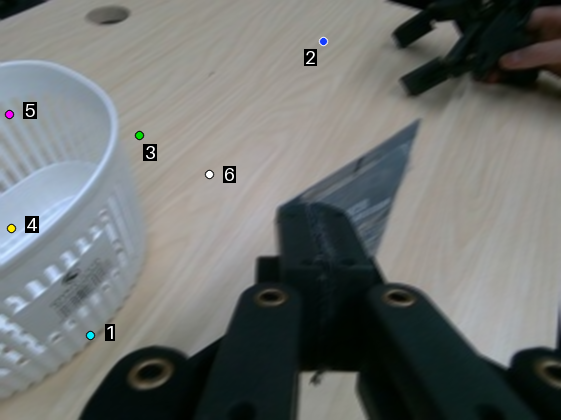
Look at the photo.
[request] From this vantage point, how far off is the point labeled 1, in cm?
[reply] 20.1 centimetres.
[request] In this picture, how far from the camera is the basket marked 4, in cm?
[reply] 24.2 centimetres.
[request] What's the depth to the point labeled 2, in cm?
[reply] 44.3 centimetres.
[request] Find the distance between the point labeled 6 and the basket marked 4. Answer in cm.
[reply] 13.8 centimetres.
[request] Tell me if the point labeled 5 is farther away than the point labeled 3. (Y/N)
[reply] N.
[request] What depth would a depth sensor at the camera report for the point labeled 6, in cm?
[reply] 29.9 centimetres.
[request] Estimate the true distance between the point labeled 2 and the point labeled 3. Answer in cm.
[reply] 24.9 centimetres.
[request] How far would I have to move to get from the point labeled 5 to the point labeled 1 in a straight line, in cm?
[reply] 13.4 centimetres.
